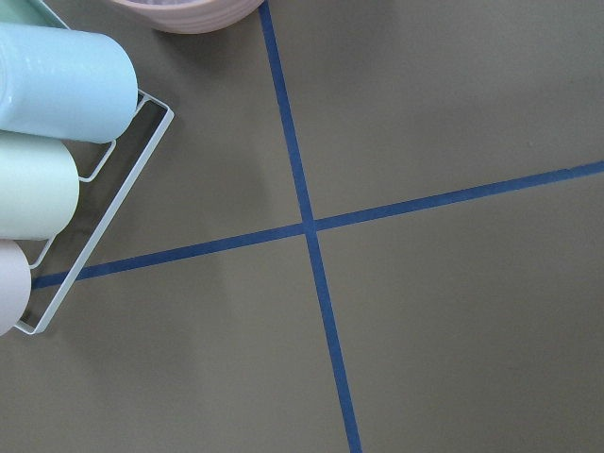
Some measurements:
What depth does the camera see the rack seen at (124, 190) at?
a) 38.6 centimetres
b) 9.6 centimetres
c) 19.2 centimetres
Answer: a
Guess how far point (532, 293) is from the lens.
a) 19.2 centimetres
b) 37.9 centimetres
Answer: b
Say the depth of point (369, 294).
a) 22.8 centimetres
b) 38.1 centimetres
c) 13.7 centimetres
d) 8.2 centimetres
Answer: b
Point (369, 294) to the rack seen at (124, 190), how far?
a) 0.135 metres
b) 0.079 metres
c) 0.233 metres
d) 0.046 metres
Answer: c
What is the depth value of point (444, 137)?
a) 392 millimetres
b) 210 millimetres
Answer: a
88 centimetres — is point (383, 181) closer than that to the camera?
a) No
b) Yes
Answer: b
